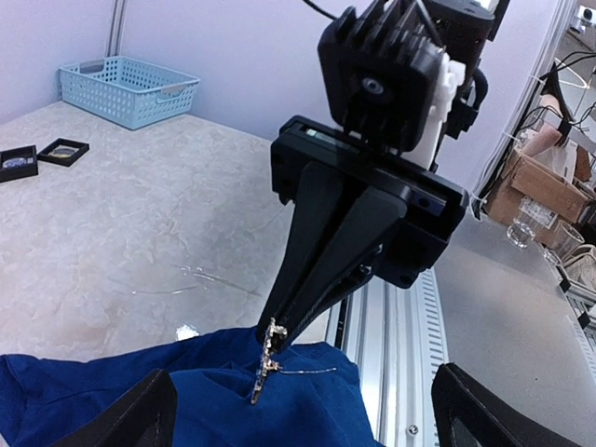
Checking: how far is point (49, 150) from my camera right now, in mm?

430 mm

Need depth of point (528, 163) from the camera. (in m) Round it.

0.63 m

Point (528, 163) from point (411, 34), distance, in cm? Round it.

77 cm

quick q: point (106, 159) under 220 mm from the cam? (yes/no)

No

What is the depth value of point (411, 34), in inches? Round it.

3 in

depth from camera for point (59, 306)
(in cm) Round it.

24 cm

